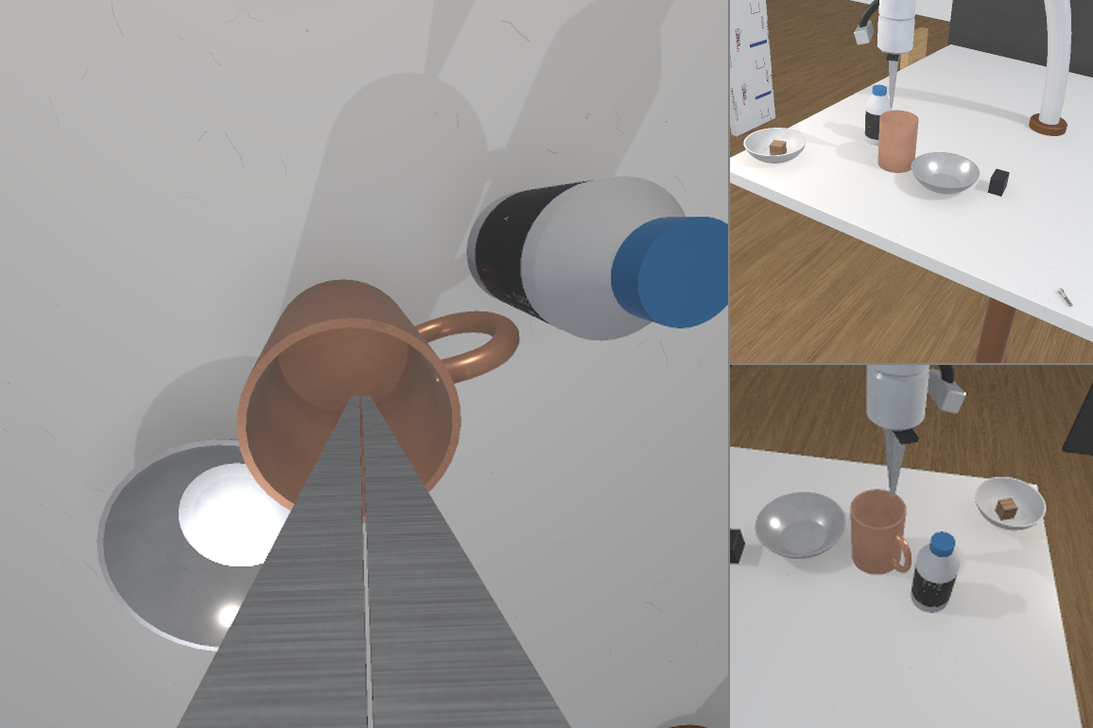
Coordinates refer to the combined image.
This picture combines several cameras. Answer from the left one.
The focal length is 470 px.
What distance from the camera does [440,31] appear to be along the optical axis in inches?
8.43

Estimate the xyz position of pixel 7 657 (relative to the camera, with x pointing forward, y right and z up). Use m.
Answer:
(0.298, -0.225, -0.184)

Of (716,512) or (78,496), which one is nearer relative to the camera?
(78,496)

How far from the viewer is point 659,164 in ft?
0.78

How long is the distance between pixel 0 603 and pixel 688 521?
431 mm

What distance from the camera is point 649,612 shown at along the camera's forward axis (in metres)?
0.32

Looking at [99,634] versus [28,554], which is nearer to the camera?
[28,554]

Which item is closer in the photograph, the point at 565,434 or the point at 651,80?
the point at 651,80

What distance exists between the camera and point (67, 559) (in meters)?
0.28

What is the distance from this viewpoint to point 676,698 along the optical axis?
0.35 meters

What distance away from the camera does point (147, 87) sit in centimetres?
21.3

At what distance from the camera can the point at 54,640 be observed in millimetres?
297

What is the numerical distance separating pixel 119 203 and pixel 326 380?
13.2cm

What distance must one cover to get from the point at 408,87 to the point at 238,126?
3.19 inches

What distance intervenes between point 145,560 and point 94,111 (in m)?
0.23

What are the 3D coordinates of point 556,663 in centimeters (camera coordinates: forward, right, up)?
(33.1, 13.5, -21.0)

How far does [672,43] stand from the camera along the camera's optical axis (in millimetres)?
222
